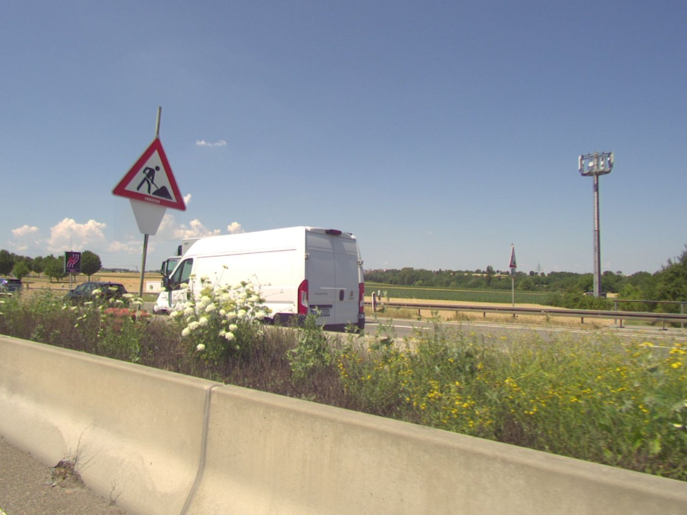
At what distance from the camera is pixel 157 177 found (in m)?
7.04

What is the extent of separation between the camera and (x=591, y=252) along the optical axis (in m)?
80.5

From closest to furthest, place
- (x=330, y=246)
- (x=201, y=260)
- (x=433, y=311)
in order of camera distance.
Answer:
(x=433, y=311) → (x=330, y=246) → (x=201, y=260)

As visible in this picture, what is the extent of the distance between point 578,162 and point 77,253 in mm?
76305

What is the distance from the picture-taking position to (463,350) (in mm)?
11417

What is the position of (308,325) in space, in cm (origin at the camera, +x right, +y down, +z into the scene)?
(-65, 122, 873)

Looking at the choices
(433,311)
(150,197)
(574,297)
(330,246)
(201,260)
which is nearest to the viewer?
(433,311)

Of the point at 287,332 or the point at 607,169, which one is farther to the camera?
the point at 607,169

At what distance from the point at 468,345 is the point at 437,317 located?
9845 mm

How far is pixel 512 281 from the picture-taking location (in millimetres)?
22466

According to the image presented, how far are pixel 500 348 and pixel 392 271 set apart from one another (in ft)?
15.7

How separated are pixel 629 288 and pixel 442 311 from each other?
86.3m

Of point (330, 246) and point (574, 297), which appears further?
point (574, 297)

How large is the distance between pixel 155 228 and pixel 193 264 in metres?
15.4

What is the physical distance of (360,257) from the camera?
804 cm

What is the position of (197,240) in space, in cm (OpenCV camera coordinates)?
(-667, -75, 2126)

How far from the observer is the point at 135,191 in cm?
675

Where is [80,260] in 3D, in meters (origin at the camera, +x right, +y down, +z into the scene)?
(-31.73, 0.39, 54.61)

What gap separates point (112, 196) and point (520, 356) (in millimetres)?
8833

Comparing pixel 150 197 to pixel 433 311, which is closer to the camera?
pixel 433 311

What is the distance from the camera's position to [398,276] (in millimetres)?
9077

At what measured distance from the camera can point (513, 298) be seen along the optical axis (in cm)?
2248

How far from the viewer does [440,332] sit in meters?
3.86
